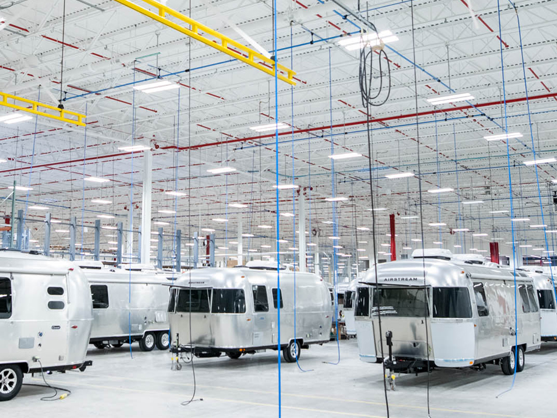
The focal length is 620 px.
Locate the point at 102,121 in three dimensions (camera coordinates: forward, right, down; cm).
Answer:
(2304, -666, -331)

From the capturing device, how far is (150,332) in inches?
780

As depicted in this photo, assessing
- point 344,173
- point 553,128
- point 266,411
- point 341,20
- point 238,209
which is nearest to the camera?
point 266,411

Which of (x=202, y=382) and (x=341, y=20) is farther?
(x=341, y=20)

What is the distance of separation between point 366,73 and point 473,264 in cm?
748

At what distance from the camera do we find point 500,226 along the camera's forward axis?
49.3 m

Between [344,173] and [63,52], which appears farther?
[344,173]

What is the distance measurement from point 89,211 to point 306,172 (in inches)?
667

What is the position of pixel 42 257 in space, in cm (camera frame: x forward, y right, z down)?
(1085, -427, 87)

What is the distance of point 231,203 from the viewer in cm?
3218

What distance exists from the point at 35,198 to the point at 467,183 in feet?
81.8

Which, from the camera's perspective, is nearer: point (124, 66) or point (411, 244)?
point (124, 66)

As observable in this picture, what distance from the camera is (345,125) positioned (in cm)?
2377

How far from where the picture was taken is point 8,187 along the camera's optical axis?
3049cm

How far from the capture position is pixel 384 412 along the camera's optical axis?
31.2 feet

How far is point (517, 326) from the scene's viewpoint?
15.0 metres

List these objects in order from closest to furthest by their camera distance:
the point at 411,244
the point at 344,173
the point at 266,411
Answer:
the point at 266,411, the point at 344,173, the point at 411,244

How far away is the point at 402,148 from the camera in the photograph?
27.4 m

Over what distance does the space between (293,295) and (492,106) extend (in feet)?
34.6

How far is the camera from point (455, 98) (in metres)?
15.4

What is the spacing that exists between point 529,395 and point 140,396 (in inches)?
274

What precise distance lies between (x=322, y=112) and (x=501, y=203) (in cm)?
2042

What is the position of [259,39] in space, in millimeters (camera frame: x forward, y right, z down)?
(16645, -556, -4472)
